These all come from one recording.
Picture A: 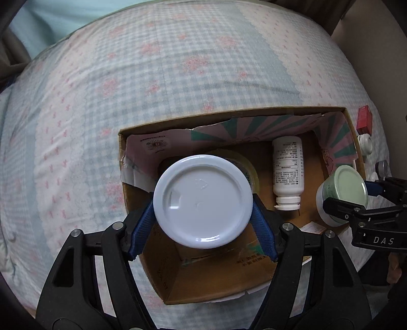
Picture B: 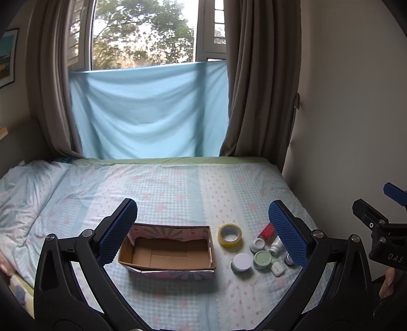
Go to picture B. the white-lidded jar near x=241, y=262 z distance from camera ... 43.4 centimeters
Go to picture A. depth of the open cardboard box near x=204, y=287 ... 11.5 centimeters
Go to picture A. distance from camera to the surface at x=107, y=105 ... 22.8 centimeters
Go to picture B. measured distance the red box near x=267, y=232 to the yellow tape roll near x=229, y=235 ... 15.6 centimeters
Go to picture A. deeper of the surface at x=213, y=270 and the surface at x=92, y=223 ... the surface at x=92, y=223
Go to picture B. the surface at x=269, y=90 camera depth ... 84.8 centimeters
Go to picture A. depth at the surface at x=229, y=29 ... 28.8 centimeters
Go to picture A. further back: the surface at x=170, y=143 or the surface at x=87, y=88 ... the surface at x=87, y=88
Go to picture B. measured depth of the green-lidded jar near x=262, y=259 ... 44.7 centimeters
